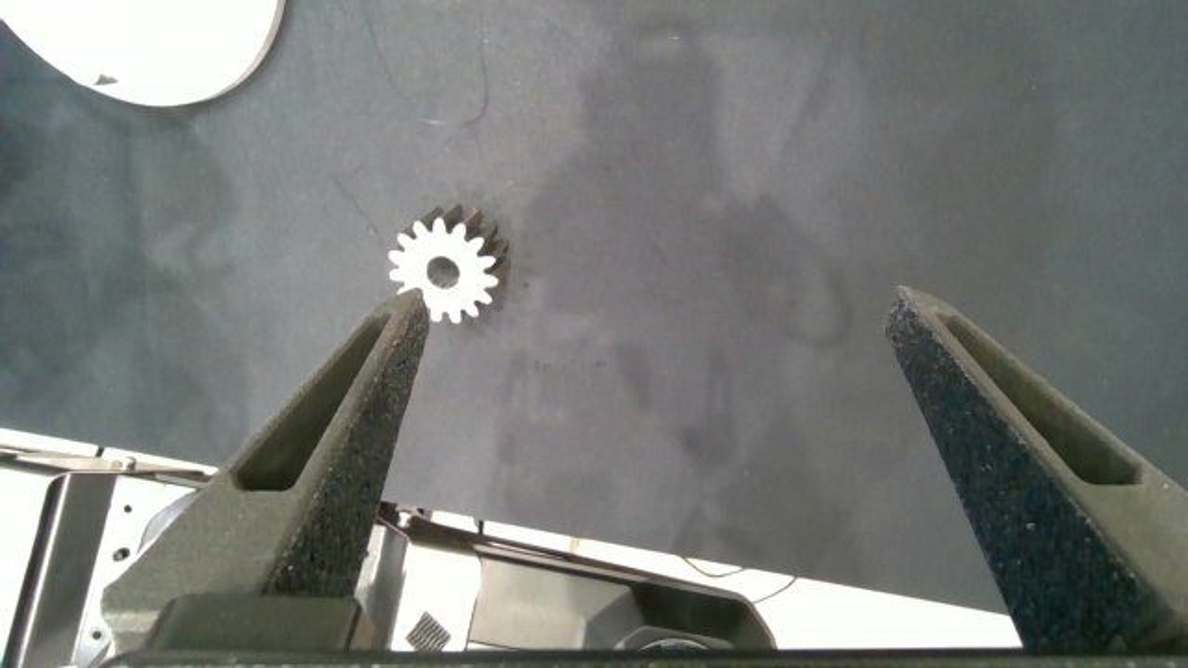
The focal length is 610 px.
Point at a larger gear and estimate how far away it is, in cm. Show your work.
Pixel: (448, 256)
Edges: (413, 226), (489, 302)
Size in pixels = √((489 - 413)² + (302 - 226)²) = 107 px
Physical size ≈ 4.8 cm
Depth = focal length × physical size / size in pixels = 610 × 4.8 / 107 = 27.4 cm
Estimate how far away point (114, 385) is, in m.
0.349
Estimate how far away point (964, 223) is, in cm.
28.4
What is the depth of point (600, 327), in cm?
31.7
